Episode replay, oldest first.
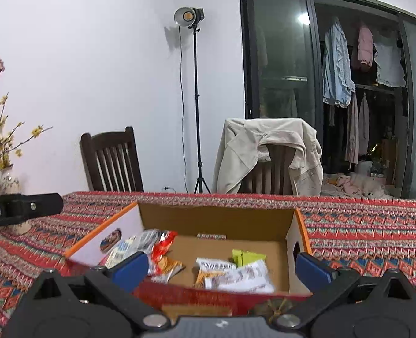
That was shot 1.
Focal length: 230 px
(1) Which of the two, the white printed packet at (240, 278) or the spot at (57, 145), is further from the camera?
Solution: spot at (57, 145)
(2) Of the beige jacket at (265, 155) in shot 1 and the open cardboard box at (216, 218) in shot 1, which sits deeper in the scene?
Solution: beige jacket
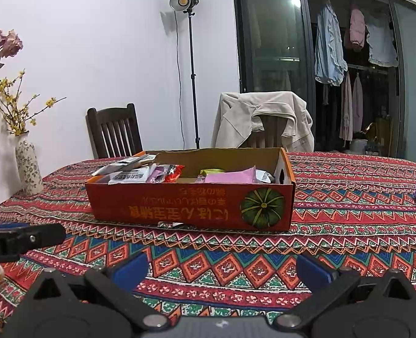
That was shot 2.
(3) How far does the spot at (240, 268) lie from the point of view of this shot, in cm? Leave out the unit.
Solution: 22.7
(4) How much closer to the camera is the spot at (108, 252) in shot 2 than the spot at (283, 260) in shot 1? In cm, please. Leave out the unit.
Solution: 7.1
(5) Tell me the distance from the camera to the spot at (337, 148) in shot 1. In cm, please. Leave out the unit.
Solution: 296.1
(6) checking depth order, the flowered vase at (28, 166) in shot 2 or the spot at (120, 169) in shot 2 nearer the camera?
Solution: spot at (120, 169) in shot 2
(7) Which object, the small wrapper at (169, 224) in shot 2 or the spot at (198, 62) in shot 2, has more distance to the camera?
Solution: spot at (198, 62) in shot 2
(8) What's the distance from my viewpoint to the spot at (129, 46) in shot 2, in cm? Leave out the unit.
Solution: 126.6
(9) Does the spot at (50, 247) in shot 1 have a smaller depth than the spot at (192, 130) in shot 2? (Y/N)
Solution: Y
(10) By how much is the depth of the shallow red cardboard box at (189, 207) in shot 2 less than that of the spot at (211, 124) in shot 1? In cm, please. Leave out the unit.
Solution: 157.2
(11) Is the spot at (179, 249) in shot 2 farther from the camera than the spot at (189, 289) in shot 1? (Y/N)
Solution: Y
